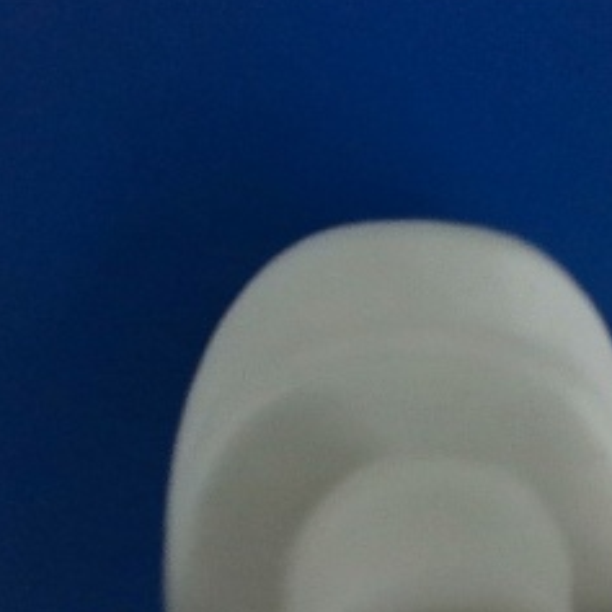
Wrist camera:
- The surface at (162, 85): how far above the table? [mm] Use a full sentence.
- Relative to the table, the height of the surface at (162, 85) is 0 mm.
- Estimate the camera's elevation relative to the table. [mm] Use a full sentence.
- The camera is 124 mm above the table.
